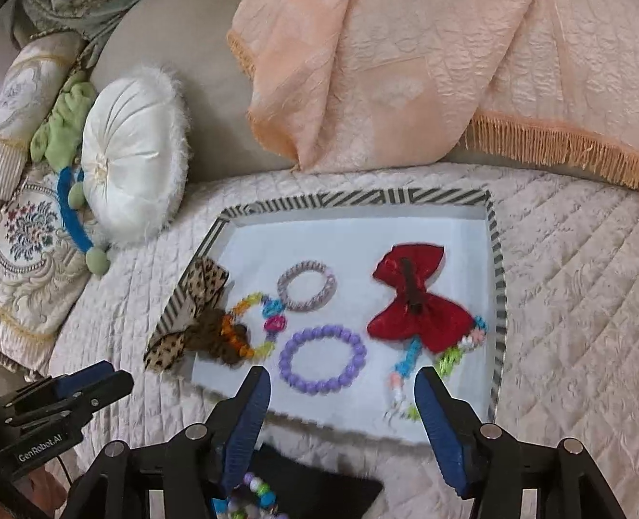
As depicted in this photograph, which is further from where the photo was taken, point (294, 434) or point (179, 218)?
point (179, 218)

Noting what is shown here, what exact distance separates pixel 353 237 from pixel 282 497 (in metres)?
0.249

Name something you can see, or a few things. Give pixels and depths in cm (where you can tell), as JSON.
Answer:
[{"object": "braided hair tie", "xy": [306, 286]}, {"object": "leopard bow", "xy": [190, 321], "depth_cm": 29.3}, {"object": "neon band", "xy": [449, 359]}, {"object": "peach fringed throw", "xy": [408, 67], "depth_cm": 27.4}, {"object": "multicolour bracelet", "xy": [258, 321]}, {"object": "purple bead bracelet", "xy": [323, 358]}]

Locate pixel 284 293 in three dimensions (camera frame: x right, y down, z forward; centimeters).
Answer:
(-3.5, 3.3, 29.1)

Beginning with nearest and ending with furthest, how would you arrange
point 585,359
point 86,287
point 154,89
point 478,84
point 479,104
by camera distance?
point 585,359
point 478,84
point 479,104
point 154,89
point 86,287

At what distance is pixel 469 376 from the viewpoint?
7.12 inches

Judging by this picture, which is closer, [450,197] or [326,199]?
[450,197]

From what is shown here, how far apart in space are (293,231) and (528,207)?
27.2 cm

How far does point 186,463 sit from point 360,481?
13.6 cm

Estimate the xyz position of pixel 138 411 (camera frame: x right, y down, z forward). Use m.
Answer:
(-0.216, 0.168, 0.266)

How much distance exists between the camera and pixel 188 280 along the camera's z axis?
11.62 inches

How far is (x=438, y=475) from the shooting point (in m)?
0.145

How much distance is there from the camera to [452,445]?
6.6 cm

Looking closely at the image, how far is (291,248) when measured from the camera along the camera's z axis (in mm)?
336

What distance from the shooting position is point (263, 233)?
376 millimetres

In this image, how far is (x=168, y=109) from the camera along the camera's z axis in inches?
16.93

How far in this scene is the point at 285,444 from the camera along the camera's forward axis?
0.649 feet
